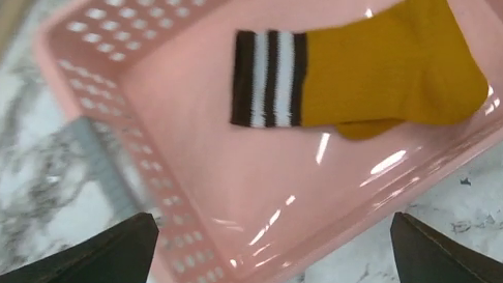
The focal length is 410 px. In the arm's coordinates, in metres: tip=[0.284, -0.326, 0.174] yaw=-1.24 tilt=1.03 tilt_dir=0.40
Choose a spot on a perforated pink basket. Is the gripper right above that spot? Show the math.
Perforated pink basket: at (255, 202)
Where the gripper would land: (308, 228)
Offset right in the image ≈ -0.040 m
Offset up in the image ≈ 0.020 m
Image right, in the arm's axes = (cos(yaw), sin(yaw)) = (cos(-1.24), sin(-1.24)) = (0.325, -0.946)
Image up, in the arm's axes = (-sin(yaw), cos(yaw)) = (0.946, 0.325)
Move = offset right * image right + offset up * image up = -0.040 * (0.325, -0.946) + 0.020 * (0.946, 0.325) = (0.006, 0.044) m
Goal = tip + move = (0.284, -0.326) + (0.006, 0.044) = (0.290, -0.282) m
Length of the move = sqrt(0.006^2 + 0.044^2) = 0.044 m
Lined up (within 0.02 m)? 0.044 >= 0.02, so no
